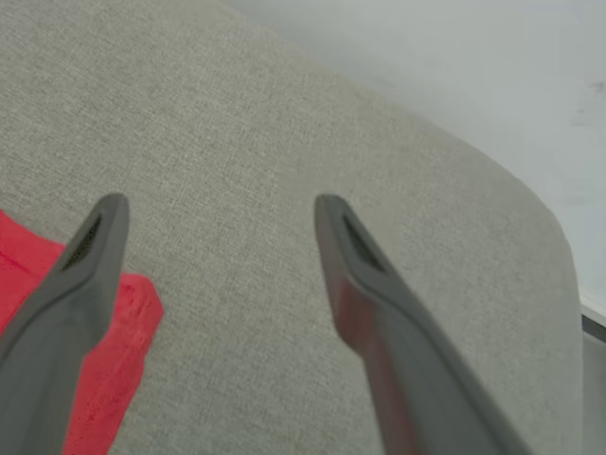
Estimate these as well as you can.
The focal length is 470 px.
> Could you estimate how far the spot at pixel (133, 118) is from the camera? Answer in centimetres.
25.6 cm
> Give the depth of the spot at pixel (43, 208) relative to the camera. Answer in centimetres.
21.4 cm
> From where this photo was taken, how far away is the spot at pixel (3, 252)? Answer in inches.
7.7 in
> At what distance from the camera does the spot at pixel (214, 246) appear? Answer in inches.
9.9 in
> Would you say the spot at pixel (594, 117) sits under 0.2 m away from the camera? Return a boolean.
False
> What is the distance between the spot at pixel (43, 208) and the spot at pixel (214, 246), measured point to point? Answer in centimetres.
9.1 cm
